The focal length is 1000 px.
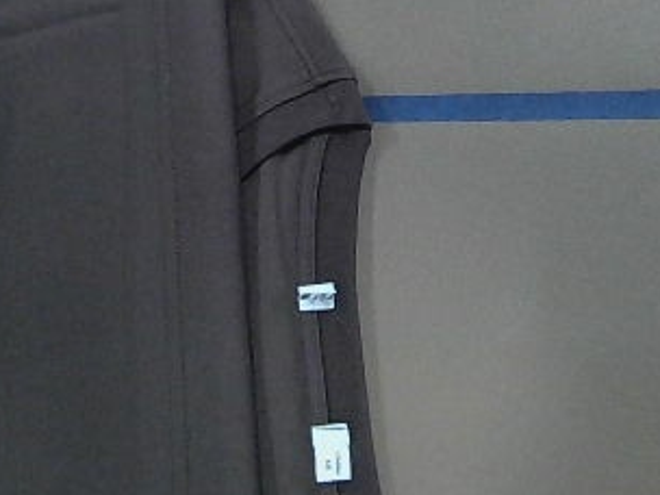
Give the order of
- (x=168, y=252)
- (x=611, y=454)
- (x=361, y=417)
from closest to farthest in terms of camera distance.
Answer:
(x=611, y=454)
(x=361, y=417)
(x=168, y=252)

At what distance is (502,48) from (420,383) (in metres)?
0.121

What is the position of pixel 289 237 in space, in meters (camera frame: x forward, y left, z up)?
(0.367, 0.015, 0.004)

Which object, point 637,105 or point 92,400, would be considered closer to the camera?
point 637,105

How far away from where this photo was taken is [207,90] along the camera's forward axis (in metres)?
0.386

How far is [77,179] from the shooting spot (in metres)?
0.399

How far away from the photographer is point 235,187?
1.238 feet

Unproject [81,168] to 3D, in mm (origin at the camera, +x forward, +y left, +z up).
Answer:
(399, 99, 32)

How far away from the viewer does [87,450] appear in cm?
38.0

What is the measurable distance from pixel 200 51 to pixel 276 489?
16.8cm

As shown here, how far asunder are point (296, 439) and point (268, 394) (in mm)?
19

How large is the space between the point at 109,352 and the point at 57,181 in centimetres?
7.4

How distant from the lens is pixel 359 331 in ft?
1.163

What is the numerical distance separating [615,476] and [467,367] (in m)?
0.058

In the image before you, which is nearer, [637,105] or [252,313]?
[637,105]

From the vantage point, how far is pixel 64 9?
16.25 inches

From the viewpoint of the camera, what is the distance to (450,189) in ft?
1.153

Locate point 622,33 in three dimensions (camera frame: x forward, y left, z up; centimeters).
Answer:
(34.0, -10.0, 7.3)

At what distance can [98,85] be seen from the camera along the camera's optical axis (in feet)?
1.319

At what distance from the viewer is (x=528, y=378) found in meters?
0.335

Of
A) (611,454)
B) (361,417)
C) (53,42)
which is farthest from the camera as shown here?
(53,42)

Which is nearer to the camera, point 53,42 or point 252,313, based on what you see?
point 252,313

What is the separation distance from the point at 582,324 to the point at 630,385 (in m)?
0.024
